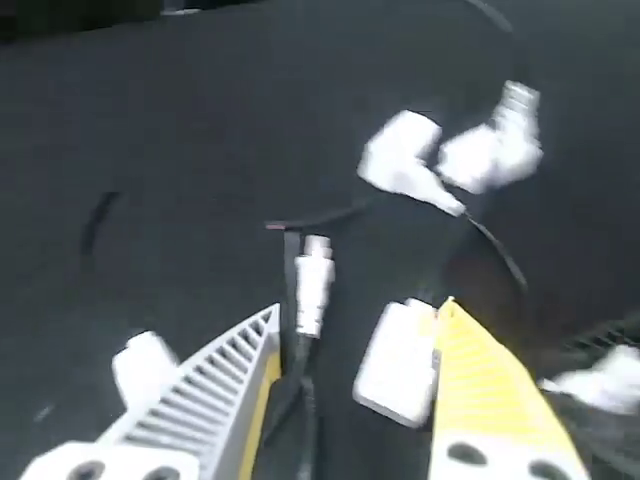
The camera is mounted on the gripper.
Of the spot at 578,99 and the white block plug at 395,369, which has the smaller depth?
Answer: The white block plug at 395,369.
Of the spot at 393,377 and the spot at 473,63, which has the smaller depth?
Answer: The spot at 393,377.
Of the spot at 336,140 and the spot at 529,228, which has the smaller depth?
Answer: The spot at 529,228.
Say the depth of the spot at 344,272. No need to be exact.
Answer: About 25 centimetres.
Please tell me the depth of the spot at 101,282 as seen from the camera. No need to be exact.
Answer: About 25 centimetres.
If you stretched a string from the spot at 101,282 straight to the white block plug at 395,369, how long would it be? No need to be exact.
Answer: About 16 centimetres.
